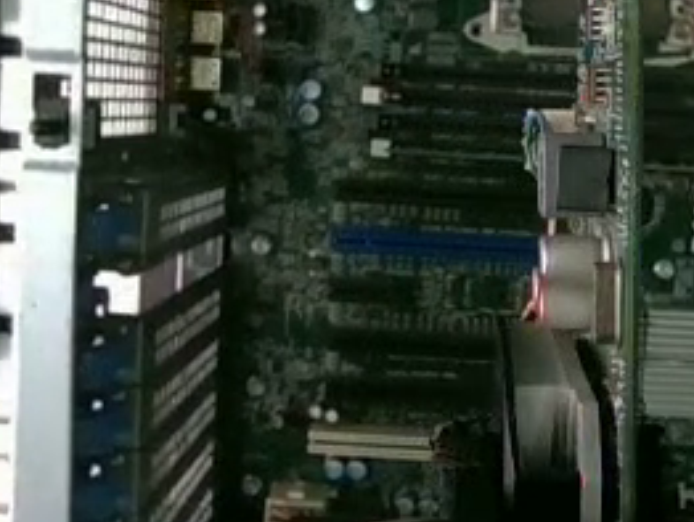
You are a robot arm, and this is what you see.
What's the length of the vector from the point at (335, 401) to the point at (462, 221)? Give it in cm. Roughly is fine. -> 9
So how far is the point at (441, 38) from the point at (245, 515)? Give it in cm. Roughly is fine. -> 21
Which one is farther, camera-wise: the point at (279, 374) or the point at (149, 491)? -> point at (279, 374)
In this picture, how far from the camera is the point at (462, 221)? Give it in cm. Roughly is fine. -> 42
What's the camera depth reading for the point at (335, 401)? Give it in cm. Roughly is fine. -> 44
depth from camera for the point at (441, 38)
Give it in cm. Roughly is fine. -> 41
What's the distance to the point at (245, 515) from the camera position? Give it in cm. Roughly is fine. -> 45
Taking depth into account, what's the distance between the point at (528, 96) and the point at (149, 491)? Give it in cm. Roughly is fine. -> 20
